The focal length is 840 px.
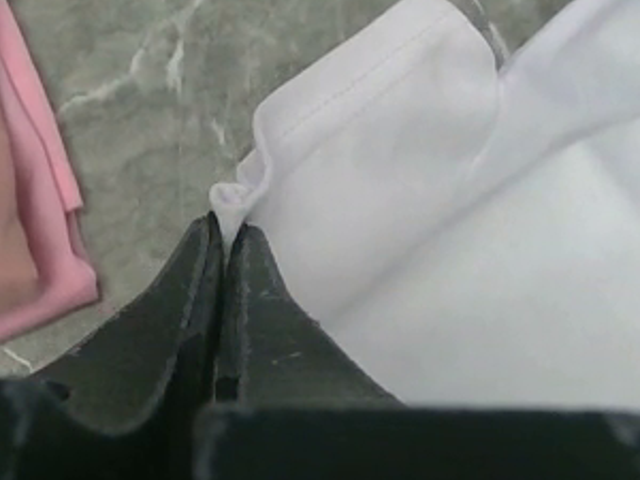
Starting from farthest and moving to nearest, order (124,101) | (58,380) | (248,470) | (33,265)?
(124,101) → (33,265) → (58,380) → (248,470)

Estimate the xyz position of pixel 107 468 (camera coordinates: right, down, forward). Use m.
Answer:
(-0.011, 0.012, 0.046)

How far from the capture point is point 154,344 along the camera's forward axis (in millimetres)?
91

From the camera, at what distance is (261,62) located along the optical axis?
1.119 ft

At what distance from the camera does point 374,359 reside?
0.32 meters

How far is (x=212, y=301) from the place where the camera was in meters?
0.11

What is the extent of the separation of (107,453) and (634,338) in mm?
327

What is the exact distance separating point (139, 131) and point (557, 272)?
0.572ft

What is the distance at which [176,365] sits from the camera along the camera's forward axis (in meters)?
0.09

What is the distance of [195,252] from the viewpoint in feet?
0.41

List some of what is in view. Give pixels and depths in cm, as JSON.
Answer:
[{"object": "white cloth", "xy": [611, 182], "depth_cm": 34.9}]

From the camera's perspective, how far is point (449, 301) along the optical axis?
1.073 ft

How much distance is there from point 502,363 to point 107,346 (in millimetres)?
256

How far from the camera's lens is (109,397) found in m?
0.07

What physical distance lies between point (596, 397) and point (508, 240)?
67 millimetres

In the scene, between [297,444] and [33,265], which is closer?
[297,444]

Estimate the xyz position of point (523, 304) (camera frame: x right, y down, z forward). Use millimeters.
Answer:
(78, 24, 334)

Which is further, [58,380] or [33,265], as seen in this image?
[33,265]
